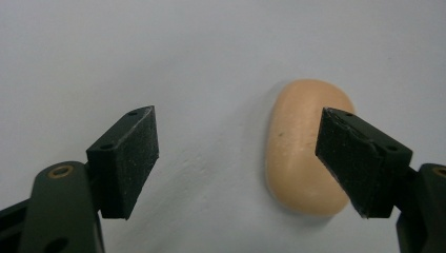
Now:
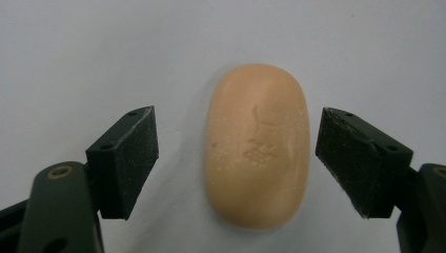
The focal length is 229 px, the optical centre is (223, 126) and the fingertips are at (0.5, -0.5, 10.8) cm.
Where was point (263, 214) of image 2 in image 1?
[320, 199]
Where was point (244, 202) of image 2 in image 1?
[304, 185]
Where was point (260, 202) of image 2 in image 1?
[319, 187]
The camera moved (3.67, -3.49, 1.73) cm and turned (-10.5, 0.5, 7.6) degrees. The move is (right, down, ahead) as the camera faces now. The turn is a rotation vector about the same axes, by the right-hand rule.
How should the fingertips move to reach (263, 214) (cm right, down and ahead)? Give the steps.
Same point in image 1: (320, 199)
Lens distortion: small
Without the rotation = (320, 199) rotated by (10.5, -0.5, -7.6) degrees = (320, 142)
Parallax in y = 142 − 214 = -72 px
Pixels from centre = 142 − 126 = 16 px
Depth = (focal length × move down − pixels from centre × move ahead) / parallax = (229 × (-3.49) − 16 × 1.73) / (-72) = (-799.21 − 27.68) / (-72) = -826.89 / (-72) = 11.5 cm
Right of the camera = (x − centre x) × depth / focal length = (263 − 223) × 11.5 / 229 = 2.0 cm
Down from the camera = (y − centre y) × depth / focal length = (214 − 126) × 11.5 / 229 = 4.4 cm
Offset = (right, down, depth) − fingertips = (2.0, 4.4, 11.5) − (0.5, -0.5, 10.8) = (1.5, 4.9, 0.7) cm
If I closed now, would that point be between the fingertips? no
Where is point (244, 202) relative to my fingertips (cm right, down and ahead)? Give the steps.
Same point in image 1: (304, 185)
Lens distortion: small
Without the rotation = (304, 185) rotated by (10.5, -0.5, -7.6) degrees = (304, 131)
Parallax in y = 131 − 202 = -71 px
Pixels from centre = 131 − 126 = 5 px
Depth = (focal length × move down − pixels from centre × move ahead) / parallax = (229 × (-3.49) − 5 × 1.73) / (-71) = (-799.21 − 8.65) / (-71) = -807.86 / (-71) = 11.4 cm
Right of the camera = (x − centre x) × depth / focal length = (244 − 223) × 11.4 / 229 = 1.0 cm
Down from the camera = (y − centre y) × depth / focal length = (202 − 126) × 11.4 / 229 = 3.8 cm
Offset = (right, down, depth) − fingertips = (1.0, 3.8, 11.4) − (0.5, -0.5, 10.8) = (0.5, 4.3, 0.6) cm
If I closed now, would that point be between the fingertips? no
